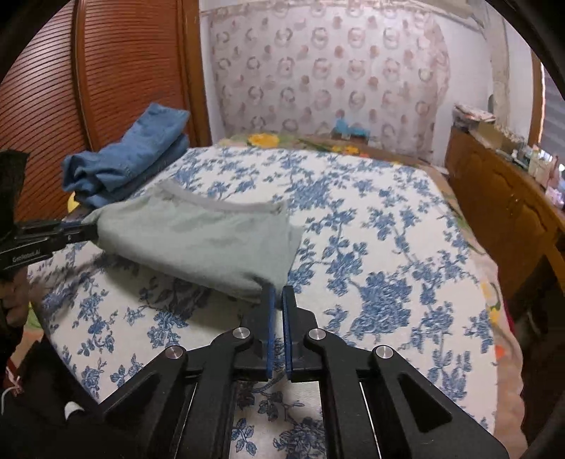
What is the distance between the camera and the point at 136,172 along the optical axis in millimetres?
303

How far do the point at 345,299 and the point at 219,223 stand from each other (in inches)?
5.33

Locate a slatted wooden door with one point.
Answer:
[123,70]

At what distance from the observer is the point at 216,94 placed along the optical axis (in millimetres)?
1877

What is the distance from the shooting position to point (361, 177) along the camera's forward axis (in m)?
0.316

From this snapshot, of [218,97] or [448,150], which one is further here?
[218,97]

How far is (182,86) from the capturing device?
3.304 ft

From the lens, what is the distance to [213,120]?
207.3 cm

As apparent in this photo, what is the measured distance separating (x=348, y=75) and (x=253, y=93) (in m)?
0.925

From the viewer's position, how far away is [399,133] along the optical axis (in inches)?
62.28

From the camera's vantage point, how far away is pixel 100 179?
0.256m

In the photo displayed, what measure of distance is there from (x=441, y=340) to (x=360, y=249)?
0.118 m

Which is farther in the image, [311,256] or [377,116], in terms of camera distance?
[377,116]

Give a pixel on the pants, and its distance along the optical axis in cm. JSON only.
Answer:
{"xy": [197, 240], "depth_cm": 17.8}

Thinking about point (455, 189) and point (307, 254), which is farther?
point (455, 189)

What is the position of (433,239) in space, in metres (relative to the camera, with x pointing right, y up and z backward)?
(0.180, -0.006, -0.204)

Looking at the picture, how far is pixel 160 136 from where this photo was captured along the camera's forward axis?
343 millimetres

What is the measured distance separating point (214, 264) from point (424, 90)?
2118 mm

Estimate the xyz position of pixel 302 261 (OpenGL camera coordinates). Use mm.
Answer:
(23, -25, -194)
